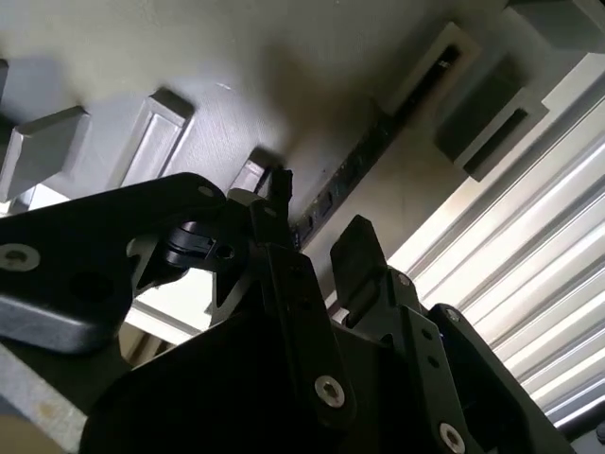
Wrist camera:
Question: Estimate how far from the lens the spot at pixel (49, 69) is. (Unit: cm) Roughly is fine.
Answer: 15

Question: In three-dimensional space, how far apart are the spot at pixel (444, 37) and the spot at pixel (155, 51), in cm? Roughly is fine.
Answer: 11

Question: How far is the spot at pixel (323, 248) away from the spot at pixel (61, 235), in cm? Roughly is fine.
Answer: 13

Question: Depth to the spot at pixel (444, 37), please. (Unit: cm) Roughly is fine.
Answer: 13

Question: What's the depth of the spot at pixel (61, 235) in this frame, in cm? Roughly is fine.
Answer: 7

